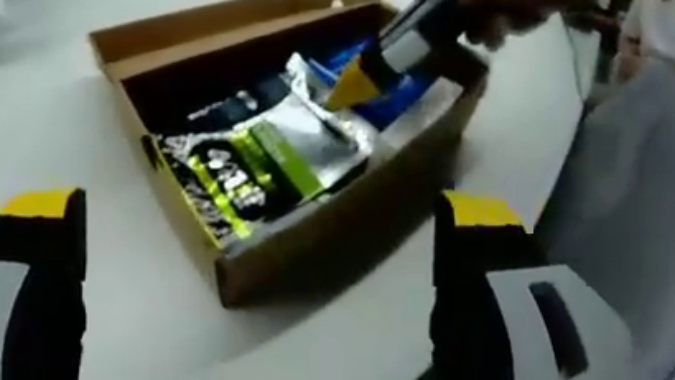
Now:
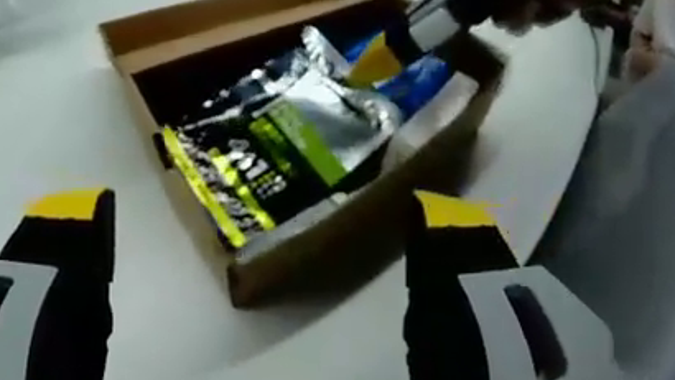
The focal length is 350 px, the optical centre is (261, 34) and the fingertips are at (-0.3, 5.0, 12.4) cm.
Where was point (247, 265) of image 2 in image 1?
[236, 260]
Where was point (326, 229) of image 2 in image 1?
[312, 225]
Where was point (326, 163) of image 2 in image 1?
[304, 178]
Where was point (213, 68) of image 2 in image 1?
[200, 76]
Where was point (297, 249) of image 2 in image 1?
[285, 244]
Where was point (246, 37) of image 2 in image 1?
[233, 44]
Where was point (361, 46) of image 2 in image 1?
[345, 56]
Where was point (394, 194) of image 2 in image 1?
[376, 194]
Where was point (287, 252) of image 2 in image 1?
[275, 247]
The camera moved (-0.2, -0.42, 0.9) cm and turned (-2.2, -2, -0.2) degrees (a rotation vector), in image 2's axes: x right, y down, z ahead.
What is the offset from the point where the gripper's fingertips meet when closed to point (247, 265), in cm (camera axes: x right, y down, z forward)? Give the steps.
Same point in image 1: (236, 260)
Lens distortion: large, but it mostly cancels out here
With the camera's turn undone = (236, 260) rotated by (2.2, 2, 0.2) degrees = (248, 241)
Disparity in y = 241 - 265 = -24 px
Pixels from centre = 241 - 34 = 207 px
Depth = (focal length * move down - pixels from centre * move ahead) / disparity = (350 * (-0.42) - 207 * 0.9) / (-24) = (-147 - 186.3) / (-24) = -333.3 / (-24) = 13.9 cm
Right of the camera: about -0.7 cm
Down from the camera: about 10.9 cm
Offset = (right, down, depth) - fingertips = (-0.7, 10.9, 13.9) - (-0.3, 5.0, 12.4) = (-0.4, 5.9, 1.5) cm
Between the fingers? no
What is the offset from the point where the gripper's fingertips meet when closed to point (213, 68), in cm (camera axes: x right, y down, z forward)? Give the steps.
Same point in image 1: (200, 76)
Lens distortion: small
With the camera's turn undone = (200, 76) rotated by (2.2, 2, 0.2) degrees = (213, 62)
Disparity in y = 62 - 68 = -6 px, too small to triangulate
Estimated depth: about 27.2 cm
Right of the camera = (x - centre x) * depth / focal length = (213 - 261) * 27.2 / 350 = -3.7 cm
Down from the camera = (y - centre y) * depth / focal length = (68 - 34) * 27.2 / 350 = 2.6 cm
Offset = (right, down, depth) - fingertips = (-3.7, 2.6, 27.2) - (-0.3, 5.0, 12.4) = (-3.4, -2.4, 14.8) cm
Between the fingers? no
